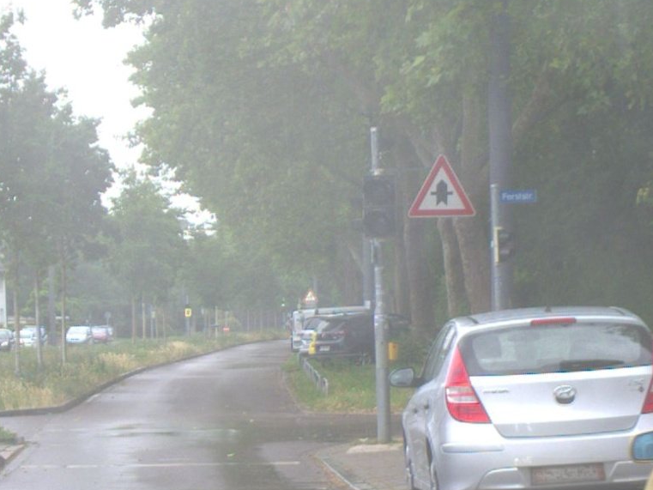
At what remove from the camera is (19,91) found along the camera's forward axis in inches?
2177

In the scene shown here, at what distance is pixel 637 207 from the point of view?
197 feet

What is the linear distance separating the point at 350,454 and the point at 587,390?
14023mm

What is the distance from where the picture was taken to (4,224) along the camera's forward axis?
162 ft

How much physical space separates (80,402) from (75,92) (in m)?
7.27

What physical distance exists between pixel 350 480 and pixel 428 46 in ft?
17.0

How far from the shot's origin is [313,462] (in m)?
31.6

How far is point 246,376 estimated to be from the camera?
115 ft

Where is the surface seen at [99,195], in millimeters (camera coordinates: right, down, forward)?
(-4723, -1034, 61014)

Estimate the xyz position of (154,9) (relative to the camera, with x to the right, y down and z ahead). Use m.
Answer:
(-3.38, -4.60, 57.95)

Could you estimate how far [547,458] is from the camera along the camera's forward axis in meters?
19.4

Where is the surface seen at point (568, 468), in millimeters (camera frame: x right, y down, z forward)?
(1579, 1455, 19330)

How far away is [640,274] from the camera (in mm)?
65234

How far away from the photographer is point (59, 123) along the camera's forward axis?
55.7 m

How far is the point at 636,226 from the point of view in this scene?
5921 cm
